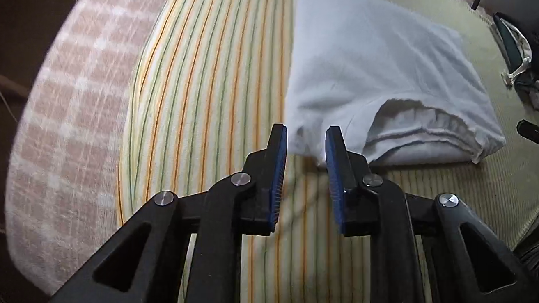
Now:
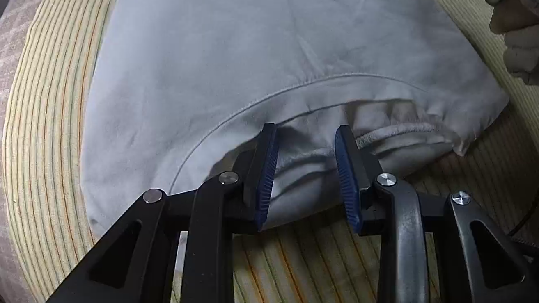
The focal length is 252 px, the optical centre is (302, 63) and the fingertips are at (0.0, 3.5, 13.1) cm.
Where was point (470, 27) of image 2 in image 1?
[492, 95]
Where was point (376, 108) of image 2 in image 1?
[445, 117]
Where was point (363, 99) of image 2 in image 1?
[442, 109]
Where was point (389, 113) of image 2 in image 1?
[449, 123]
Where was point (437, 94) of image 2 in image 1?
[473, 122]
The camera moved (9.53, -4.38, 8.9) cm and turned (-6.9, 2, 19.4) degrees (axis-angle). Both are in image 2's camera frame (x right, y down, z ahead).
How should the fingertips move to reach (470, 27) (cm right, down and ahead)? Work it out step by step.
In image 1: (492, 95)
Lens distortion: too large to triangulate
Estimated depth ≈ 23.8 cm
Right of the camera ≈ 19.1 cm
Down from the camera ≈ -4.1 cm
Offset = (right, down, depth) − fingertips = (19.1, -4.1, 23.8) − (0.0, 3.5, 13.1) = (19.1, -7.6, 10.7) cm
Between the fingers? no
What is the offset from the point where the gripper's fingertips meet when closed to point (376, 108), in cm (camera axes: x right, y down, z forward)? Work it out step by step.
In image 1: (445, 117)
Lens distortion: significant, but it mostly cancels in the depth
Without the rotation = (445, 117) rotated by (6.9, -2, -19.4) degrees = (437, 38)
Parallax in y = 38 − 108 = -70 px
Pixels from centre = 38 − 63 = -25 px
Depth = (focal length × move down − pixels from centre × move ahead) / parallax = (252 × (-4.38) − (-25) × 8.9) / (-70) = (-1103.76 − (-222.5)) / (-70) = -881.26 / (-70) = 12.6 cm
Right of the camera = (x − centre x) × depth / focal length = (376 − 302) × 12.6 / 252 = 3.7 cm
Down from the camera = (y − centre y) × depth / focal length = (108 − 63) × 12.6 / 252 = 2.2 cm
Offset = (right, down, depth) − fingertips = (3.7, 2.2, 12.6) − (0.0, 3.5, 13.1) = (3.7, -1.3, -0.5) cm
Between the fingers? maybe
